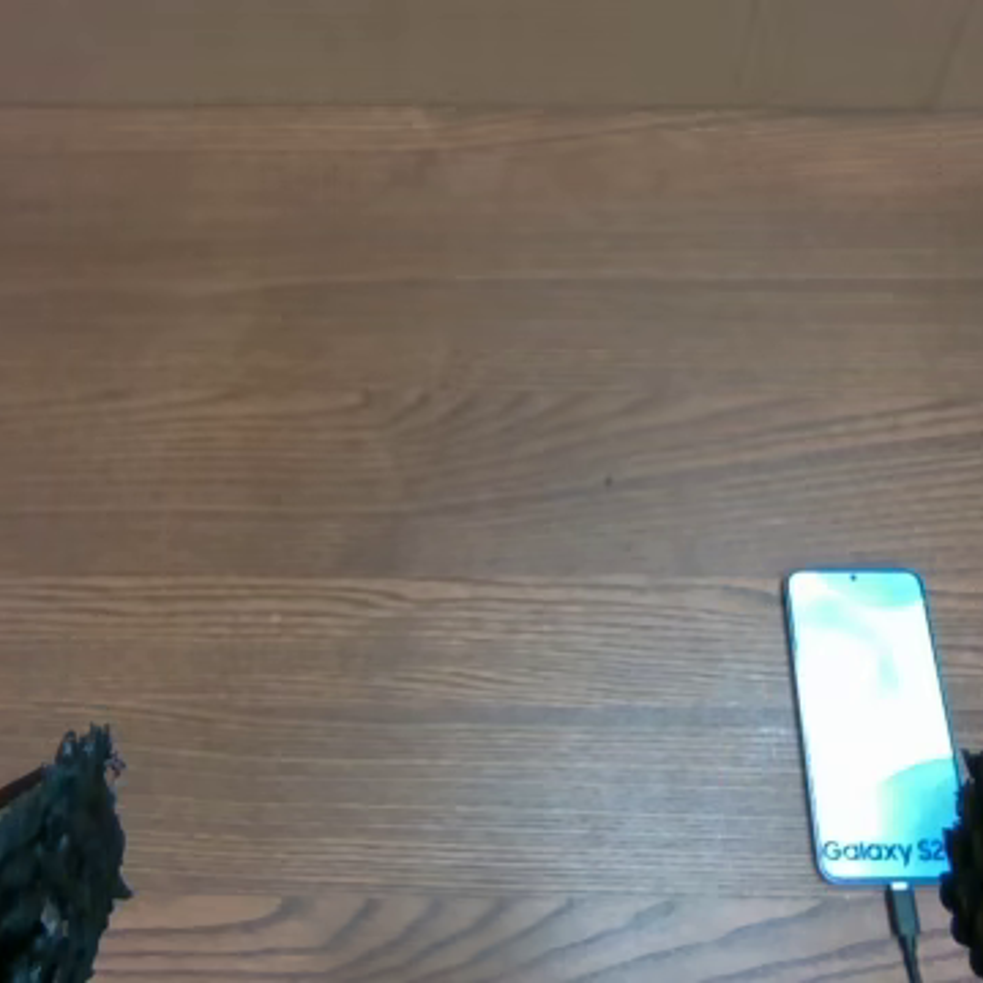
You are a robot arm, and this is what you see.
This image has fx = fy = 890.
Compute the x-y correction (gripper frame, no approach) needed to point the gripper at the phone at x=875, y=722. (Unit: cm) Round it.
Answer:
Shift 17 cm to the right and 23 cm down.
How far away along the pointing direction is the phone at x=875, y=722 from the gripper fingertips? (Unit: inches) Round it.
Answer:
I'd say 11 in.
